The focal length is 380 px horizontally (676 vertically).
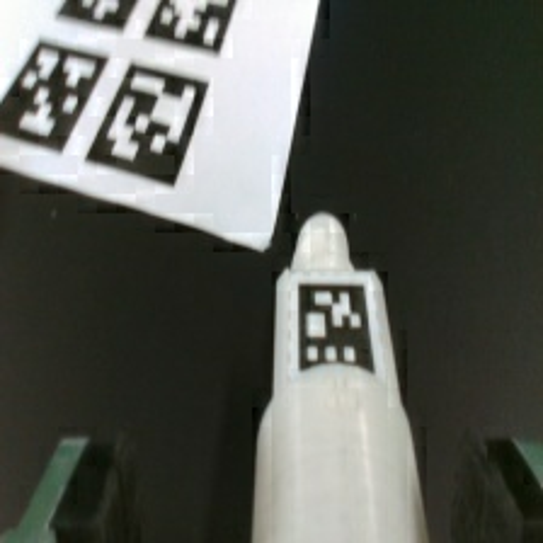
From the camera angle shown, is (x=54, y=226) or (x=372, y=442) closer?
(x=372, y=442)

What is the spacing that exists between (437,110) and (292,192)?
3.20 inches

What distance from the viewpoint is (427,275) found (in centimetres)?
15.5

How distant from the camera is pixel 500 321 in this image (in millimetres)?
146

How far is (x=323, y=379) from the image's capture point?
0.089 m

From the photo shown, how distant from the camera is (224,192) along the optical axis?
0.578 ft

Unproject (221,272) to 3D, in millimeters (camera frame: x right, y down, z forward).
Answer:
(-22, 1, 158)

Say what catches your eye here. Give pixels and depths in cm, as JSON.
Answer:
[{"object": "marker board", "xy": [158, 110], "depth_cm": 20.0}, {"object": "short white cylindrical leg", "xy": [335, 401], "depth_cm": 8.6}]

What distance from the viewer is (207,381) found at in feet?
0.456

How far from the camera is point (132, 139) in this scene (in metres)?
0.193

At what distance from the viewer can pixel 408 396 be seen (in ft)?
0.443

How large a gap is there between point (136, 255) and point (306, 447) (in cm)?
10.7

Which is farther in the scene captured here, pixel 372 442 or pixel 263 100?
pixel 263 100

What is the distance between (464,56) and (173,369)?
0.592ft

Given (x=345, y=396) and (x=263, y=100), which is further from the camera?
(x=263, y=100)

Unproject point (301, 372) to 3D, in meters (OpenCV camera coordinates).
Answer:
(0.006, 0.014, 0.094)

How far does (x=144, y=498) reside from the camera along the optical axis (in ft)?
0.405

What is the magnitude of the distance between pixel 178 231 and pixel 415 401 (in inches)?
4.09
